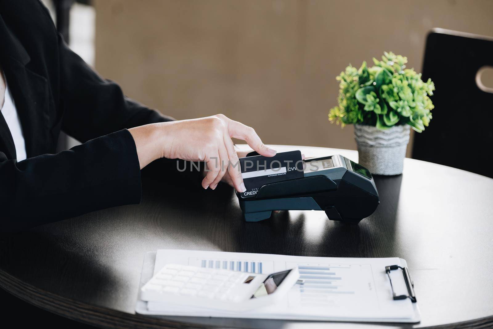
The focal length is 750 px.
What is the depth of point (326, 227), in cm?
101.0
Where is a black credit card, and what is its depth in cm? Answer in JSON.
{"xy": [270, 170], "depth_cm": 101.6}
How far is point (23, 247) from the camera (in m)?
0.925
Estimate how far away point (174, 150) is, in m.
0.980
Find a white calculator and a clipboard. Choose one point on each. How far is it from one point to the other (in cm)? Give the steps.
White calculator: at (217, 287), depth ≈ 81.4 cm
Clipboard: at (279, 311), depth ≈ 79.9 cm
Gap in the image plane ≈ 7.0 cm
Depth gap = 81.4 − 79.9 = 1.5 cm
Distance = √(gap in the image plane² + depth gap²) = √(7.0² + 1.5²) = 7.2 cm
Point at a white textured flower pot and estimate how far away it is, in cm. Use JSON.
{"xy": [382, 148], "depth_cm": 119.8}
